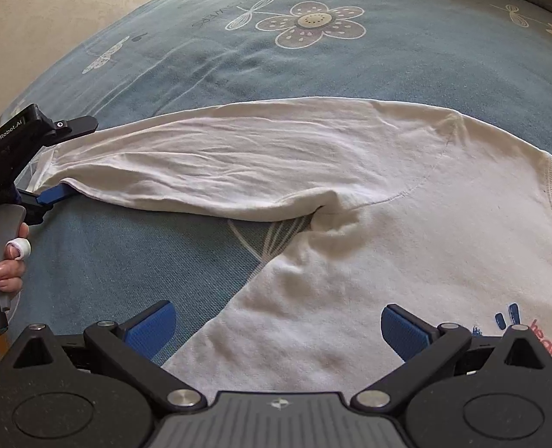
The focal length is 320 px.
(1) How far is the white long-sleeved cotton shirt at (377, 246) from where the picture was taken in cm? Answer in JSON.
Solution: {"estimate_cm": 20.1}
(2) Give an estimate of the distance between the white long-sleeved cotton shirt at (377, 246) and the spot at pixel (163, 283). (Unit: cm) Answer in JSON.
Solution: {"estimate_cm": 15.4}
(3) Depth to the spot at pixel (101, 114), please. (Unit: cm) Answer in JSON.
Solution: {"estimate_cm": 39.5}
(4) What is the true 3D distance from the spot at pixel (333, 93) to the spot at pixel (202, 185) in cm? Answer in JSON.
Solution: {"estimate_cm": 15.4}
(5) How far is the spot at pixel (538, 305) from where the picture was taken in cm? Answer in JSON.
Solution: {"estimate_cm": 14.7}
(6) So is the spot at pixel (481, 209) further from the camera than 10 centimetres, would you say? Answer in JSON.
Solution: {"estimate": true}
